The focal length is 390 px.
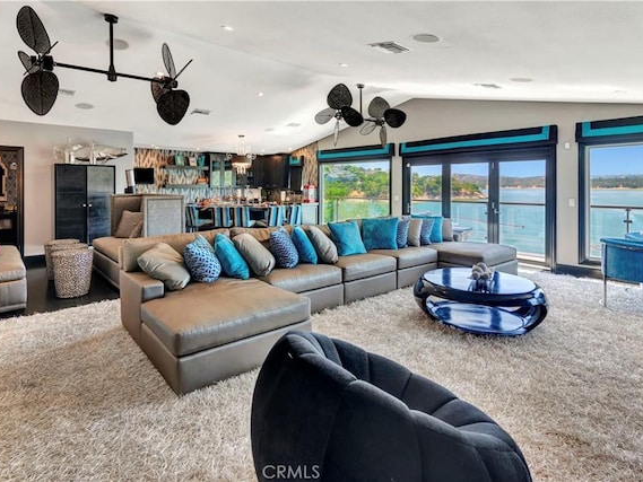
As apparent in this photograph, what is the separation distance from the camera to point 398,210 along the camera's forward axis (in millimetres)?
9547

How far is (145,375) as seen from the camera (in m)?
2.77

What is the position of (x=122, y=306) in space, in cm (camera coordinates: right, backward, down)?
(-188, -361, 62)

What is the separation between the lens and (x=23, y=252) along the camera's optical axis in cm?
742

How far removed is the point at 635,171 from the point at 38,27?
7883 mm

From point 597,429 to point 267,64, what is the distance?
20.5 feet

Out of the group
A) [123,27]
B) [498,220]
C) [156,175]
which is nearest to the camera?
[123,27]

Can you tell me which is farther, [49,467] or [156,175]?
[156,175]

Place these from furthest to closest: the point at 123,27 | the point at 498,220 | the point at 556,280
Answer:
the point at 498,220 → the point at 556,280 → the point at 123,27

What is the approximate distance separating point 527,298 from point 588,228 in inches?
164

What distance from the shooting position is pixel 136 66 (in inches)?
226

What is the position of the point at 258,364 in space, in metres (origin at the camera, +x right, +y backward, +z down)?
(-0.48, -2.90, 0.92)

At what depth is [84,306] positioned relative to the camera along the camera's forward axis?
4412mm

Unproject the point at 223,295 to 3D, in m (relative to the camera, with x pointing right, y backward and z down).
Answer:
(-0.79, -3.11, 0.44)

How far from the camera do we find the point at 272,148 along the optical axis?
1204cm

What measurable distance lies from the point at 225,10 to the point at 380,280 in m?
3.43

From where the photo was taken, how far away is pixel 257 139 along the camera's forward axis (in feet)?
35.2

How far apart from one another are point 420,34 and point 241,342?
322 centimetres

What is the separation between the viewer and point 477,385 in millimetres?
2719

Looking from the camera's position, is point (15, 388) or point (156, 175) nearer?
point (15, 388)

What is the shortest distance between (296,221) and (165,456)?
8792 millimetres

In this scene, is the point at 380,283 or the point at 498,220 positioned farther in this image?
the point at 498,220

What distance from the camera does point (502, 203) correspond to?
7704 millimetres
